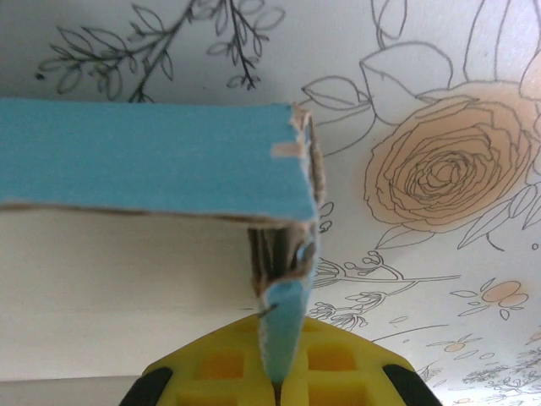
Find the distance between the paper box located at (144, 156) and the camera.
Options: 3.1 cm | 4.9 cm | 1.9 cm | 1.2 cm
4.9 cm
Which one is farther, camera-wise: pixel (396, 71) or pixel (524, 298)?
Options: pixel (524, 298) | pixel (396, 71)
pixel (524, 298)
What's the camera's distance to pixel (199, 340)?
Options: 13.0 cm | 7.4 cm
7.4 cm
